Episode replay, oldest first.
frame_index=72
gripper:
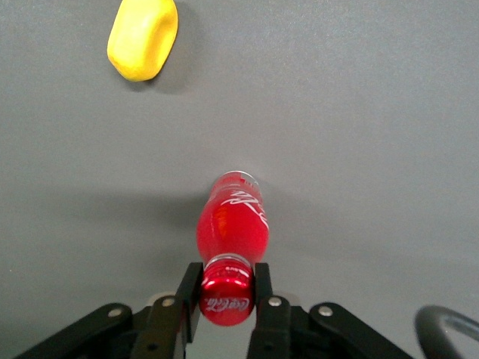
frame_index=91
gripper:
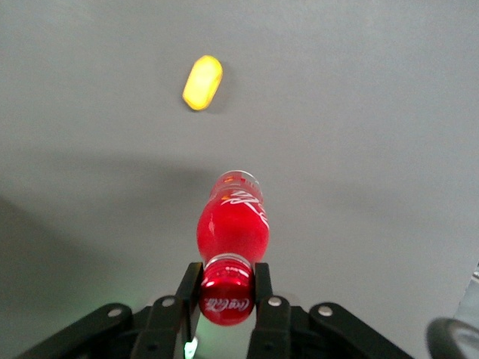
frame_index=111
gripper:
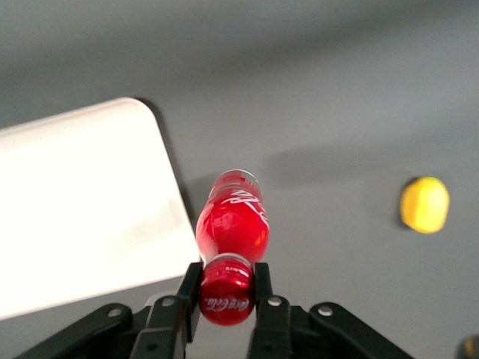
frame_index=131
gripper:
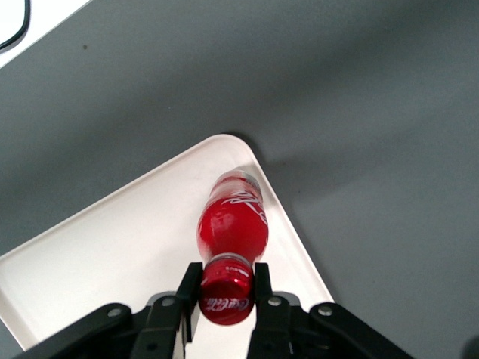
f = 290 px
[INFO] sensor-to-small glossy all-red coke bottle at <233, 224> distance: 18.2 cm
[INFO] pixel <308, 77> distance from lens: 29.6 cm
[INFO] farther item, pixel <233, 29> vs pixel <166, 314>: Pixel <233, 29>
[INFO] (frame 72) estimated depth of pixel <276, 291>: 33.5 cm
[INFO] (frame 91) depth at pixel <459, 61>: 47.4 cm
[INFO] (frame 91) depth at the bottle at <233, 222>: 18.4 cm
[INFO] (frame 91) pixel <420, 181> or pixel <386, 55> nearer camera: Pixel <386, 55>
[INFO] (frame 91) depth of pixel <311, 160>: 52.3 cm
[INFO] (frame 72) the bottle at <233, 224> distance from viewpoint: 17.8 cm
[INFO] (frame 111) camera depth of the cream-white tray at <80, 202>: 41.1 cm
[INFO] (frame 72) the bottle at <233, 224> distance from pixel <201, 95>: 16.0 cm
